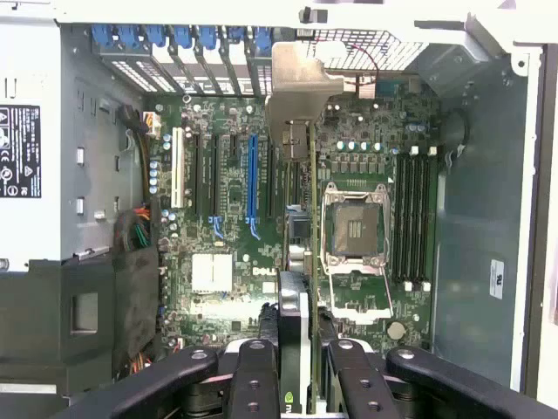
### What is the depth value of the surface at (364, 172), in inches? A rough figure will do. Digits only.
15

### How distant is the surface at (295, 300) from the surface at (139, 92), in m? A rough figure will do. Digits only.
0.32

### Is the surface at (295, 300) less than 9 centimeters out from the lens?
no

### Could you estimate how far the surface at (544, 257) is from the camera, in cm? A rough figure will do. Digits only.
24

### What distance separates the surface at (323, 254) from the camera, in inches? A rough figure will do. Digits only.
15

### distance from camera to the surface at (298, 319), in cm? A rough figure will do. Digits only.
13

